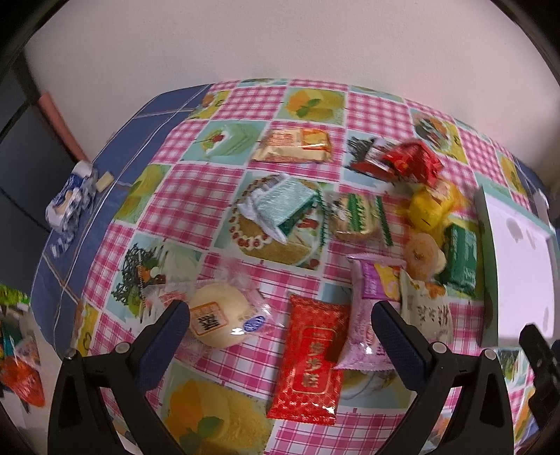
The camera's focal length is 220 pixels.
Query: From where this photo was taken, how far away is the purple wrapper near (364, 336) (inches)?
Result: 6 inches or so.
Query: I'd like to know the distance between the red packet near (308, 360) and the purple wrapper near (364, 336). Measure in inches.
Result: Approximately 2 inches.
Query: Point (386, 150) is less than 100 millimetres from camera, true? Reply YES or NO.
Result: NO
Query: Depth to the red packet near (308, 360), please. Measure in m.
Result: I'd estimate 0.16 metres.
